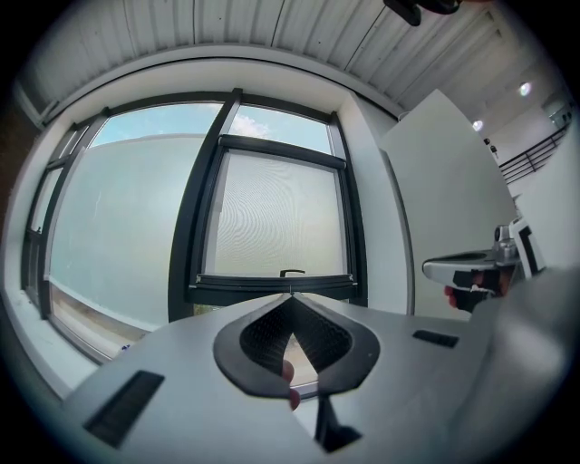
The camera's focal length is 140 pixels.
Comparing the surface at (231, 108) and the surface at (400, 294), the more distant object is the surface at (231, 108).
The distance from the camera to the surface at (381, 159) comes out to 62cm.
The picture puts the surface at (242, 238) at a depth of 67cm.
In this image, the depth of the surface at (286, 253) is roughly 72cm.
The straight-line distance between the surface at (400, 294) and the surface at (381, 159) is 69cm.
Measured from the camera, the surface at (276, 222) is 74cm away.
